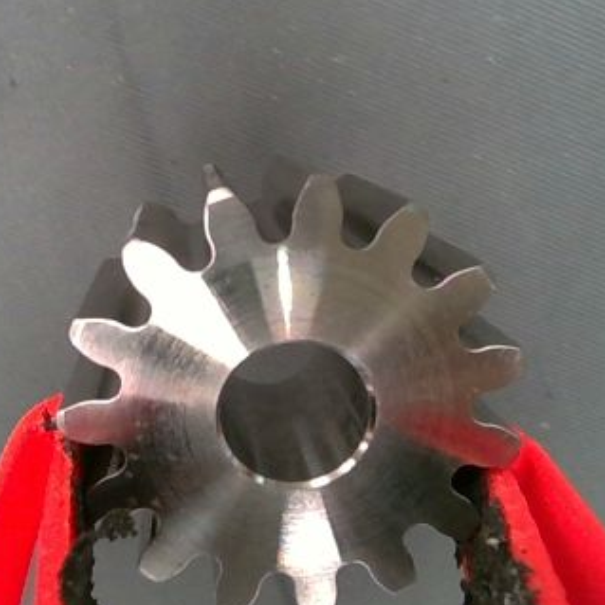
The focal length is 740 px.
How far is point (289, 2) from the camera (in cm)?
15.5
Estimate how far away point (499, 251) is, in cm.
17.1
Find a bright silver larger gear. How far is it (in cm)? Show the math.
Location: (306, 287)
Endpoints: (146, 241), (410, 526)
Size in pixels = sqrt((410 - 146)^2 + (526 - 241)^2) = 388 px
True size ≈ 4.1 cm
Depth = focal length * true size / size in pixels = 740 * 4.1 / 388 = 7.8 cm
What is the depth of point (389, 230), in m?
0.073
